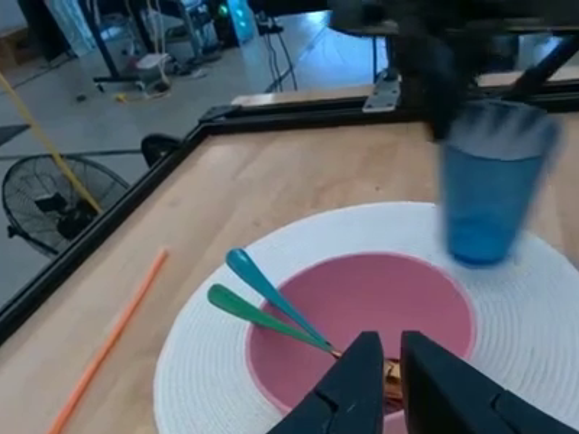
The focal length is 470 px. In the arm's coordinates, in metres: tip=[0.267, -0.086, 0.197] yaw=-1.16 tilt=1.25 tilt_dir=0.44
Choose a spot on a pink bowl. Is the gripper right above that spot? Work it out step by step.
Pink bowl: pixel (385, 294)
Going straight down, the gripper lands: below the picture
Gap right in the picture ≈ 0.005 m
Gap up in the picture ≈ 0.192 m
Picture right, in the arm's axes = (cos(yaw), sin(yaw)) = (cos(-1.16), sin(-1.16)) = (0.399, -0.917)
Picture up, in the arm's axes = (-sin(yaw), cos(yaw)) = (0.917, 0.399)
Move = gap right · picture right + gap up · picture up = 0.005 · (0.399, -0.917) + 0.192 · (0.917, 0.399) = (0.178, 0.072) m
New position = tip + move = (0.267, -0.086) + (0.178, 0.072) = (0.445, -0.014) m
Distance to move = √(0.178² + 0.072²) = 0.192 m
Lined up (within 0.02 m)? 0.192 ≥ 0.02, so no
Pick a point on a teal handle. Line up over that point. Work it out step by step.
Teal handle: pixel (241, 262)
Going straight down, the gripper lands: below the picture
Gap right in the picture ≈ -0.096 m
Gap up in the picture ≈ 0.190 m
Picture right, in the arm's axes = (cos(yaw), sin(yaw)) = (cos(-1.16), sin(-1.16)) = (0.399, -0.917)
Picture up, in the arm's axes = (-sin(yaw), cos(yaw)) = (0.917, 0.399)
Move = gap right · picture right + gap up · picture up = -0.096 · (0.399, -0.917) + 0.190 · (0.917, 0.399) = (0.136, 0.164) m
New position = tip + move = (0.267, -0.086) + (0.136, 0.164) = (0.403, 0.078) m
Distance to move = √(0.136² + 0.164²) = 0.213 m
Lined up already (within 0.02 m)? 0.213 ≥ 0.02, so no
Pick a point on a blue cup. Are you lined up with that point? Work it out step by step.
Blue cup: pixel (504, 136)
Going straight down, the gripper lands: below the picture
Gap right in the picture ≈ 0.102 m
Gap up in the picture ≈ 0.254 m
Picture right, in the arm's axes = (cos(yaw), sin(yaw)) = (cos(-1.16), sin(-1.16)) = (0.399, -0.917)
Picture up, in the arm's axes = (-sin(yaw), cos(yaw)) = (0.917, 0.399)
Move = gap right · picture right + gap up · picture up = 0.102 · (0.399, -0.917) + 0.254 · (0.917, 0.399) = (0.274, 0.008) m
New position = tip + move = (0.267, -0.086) + (0.274, 0.008) = (0.541, -0.078) m
Distance to move = √(0.274² + 0.008²) = 0.274 m
Lined up (within 0.02 m)? 0.274 ≥ 0.02, so no
